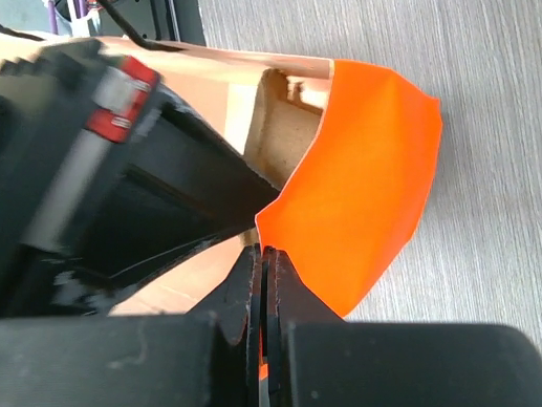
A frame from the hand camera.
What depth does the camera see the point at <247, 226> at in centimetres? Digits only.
16.2
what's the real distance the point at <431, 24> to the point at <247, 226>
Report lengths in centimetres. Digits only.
29.6
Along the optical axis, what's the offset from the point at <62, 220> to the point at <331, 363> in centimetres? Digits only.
-6.0
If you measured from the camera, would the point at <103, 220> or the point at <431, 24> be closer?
point at <103, 220>
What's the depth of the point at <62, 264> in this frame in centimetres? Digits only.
10.2
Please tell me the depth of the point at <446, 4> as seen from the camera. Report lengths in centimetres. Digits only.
35.2
